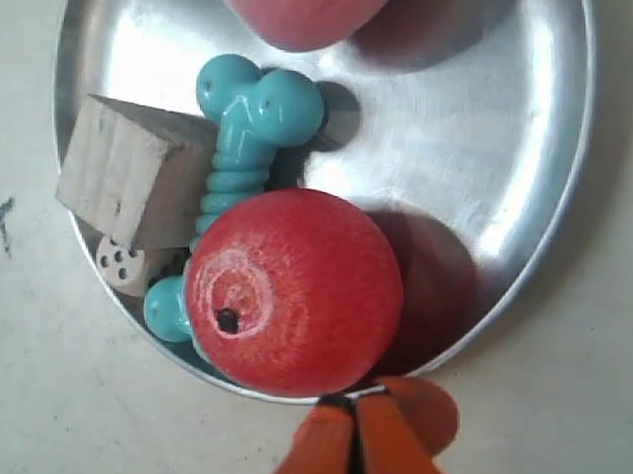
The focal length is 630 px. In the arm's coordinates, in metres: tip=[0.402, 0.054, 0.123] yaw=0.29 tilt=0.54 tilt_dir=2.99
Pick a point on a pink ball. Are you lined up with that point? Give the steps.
Pink ball: pixel (292, 19)
Where the gripper would land: (523, 315)
Gap right in the image ~ -0.076 m
Gap up in the image ~ 0.105 m
Image right, in the arm's axes = (cos(yaw), sin(yaw)) = (cos(0.29), sin(0.29)) = (0.958, 0.286)
Image up, in the arm's axes = (-sin(yaw), cos(yaw)) = (-0.286, 0.958)
Move = gap right * image right + gap up * image up = -0.076 * (0.958, 0.286) + 0.105 * (-0.286, 0.958) = (-0.103, 0.079) m
New position = tip + move = (0.402, 0.054) + (-0.103, 0.079) = (0.299, 0.133) m
Length of the move = sqrt((-0.103)**2 + 0.079**2) = 0.130 m
Lined up (within 0.02 m)? 0.130 >= 0.02, so no
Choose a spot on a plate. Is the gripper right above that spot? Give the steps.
Plate: pixel (455, 131)
Where the gripper would land: (523, 315)
Gap right in the image ~ -0.031 m
Gap up in the image ~ 0.071 m
Image right, in the arm's axes = (cos(yaw), sin(yaw)) = (cos(0.29), sin(0.29)) = (0.958, 0.286)
Image up, in the arm's axes = (-sin(yaw), cos(yaw)) = (-0.286, 0.958)
Move = gap right * image right + gap up * image up = -0.031 * (0.958, 0.286) + 0.071 * (-0.286, 0.958) = (-0.050, 0.059) m
New position = tip + move = (0.402, 0.054) + (-0.050, 0.059) = (0.352, 0.113) m
Length of the move = sqrt((-0.050)**2 + 0.059**2) = 0.077 m
Lined up (within 0.02 m)? 0.077 >= 0.02, so no
